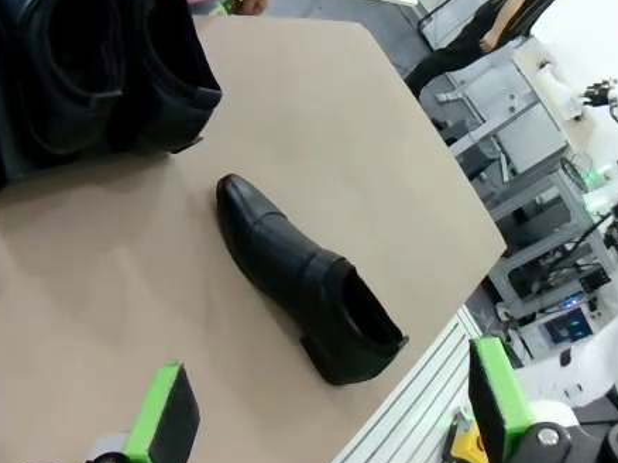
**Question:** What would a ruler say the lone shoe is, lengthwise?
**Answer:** 10.6 inches.

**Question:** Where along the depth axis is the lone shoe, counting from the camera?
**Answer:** 20.2 inches.

